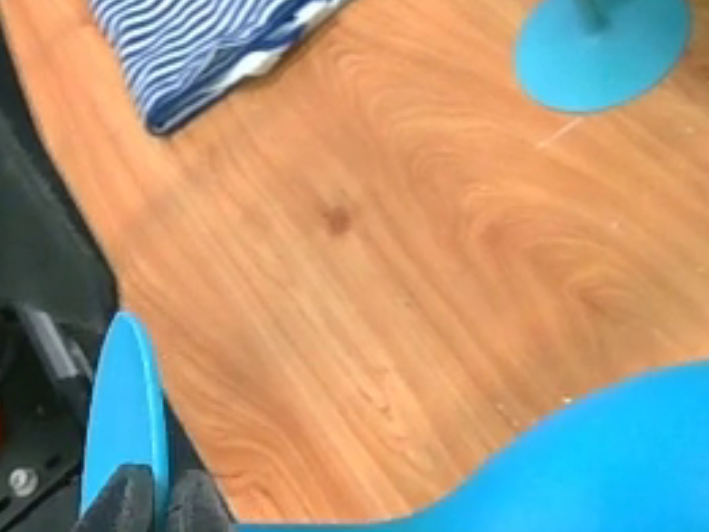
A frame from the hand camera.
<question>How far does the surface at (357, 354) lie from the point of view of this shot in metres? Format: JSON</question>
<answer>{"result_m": 0.466}</answer>
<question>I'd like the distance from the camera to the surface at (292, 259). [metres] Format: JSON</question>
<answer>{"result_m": 0.504}</answer>
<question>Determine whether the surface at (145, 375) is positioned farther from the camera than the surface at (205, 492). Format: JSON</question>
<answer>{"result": true}</answer>
